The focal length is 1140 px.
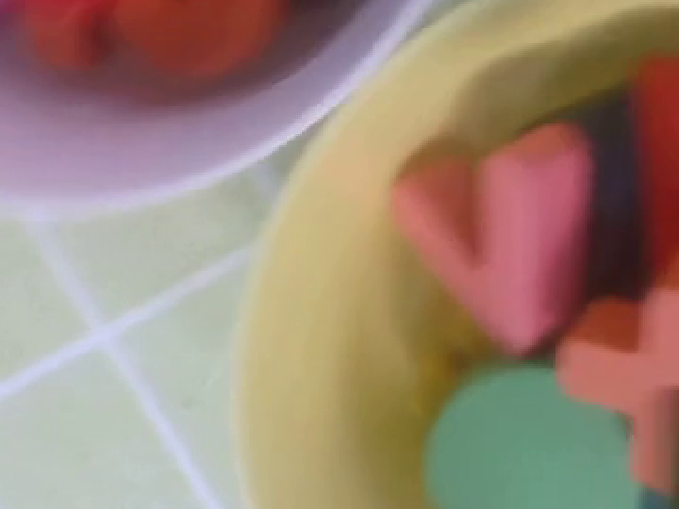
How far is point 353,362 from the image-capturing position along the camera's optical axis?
7.58 inches

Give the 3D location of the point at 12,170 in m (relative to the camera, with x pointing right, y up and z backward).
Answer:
(-0.047, 0.012, -0.167)

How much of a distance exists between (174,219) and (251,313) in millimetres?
53

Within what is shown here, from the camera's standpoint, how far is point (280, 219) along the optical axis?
16.5 centimetres

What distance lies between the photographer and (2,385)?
8.92 inches

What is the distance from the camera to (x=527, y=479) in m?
0.182

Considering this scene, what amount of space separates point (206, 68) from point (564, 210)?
0.195ft

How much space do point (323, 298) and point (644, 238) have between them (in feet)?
0.174

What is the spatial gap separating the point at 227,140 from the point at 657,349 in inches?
2.68

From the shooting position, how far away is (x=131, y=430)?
0.224 metres

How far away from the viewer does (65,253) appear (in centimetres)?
21.8

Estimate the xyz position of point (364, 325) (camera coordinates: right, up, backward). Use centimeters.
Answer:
(0.4, -1.2, -19.5)

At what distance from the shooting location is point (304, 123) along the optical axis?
154 mm

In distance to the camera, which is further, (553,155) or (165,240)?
(165,240)

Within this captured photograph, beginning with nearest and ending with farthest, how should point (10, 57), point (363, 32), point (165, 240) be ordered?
1. point (363, 32)
2. point (10, 57)
3. point (165, 240)

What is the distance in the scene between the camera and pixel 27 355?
22.4 cm

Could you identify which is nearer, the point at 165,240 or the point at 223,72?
the point at 223,72

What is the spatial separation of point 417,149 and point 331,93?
0.037 meters

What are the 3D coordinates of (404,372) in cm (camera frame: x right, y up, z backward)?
(1.2, -2.1, -20.4)

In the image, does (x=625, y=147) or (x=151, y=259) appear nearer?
(x=625, y=147)

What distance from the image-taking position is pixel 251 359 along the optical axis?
168 mm

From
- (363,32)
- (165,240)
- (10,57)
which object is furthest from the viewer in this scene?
(165,240)

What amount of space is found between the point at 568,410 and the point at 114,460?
9.5 centimetres
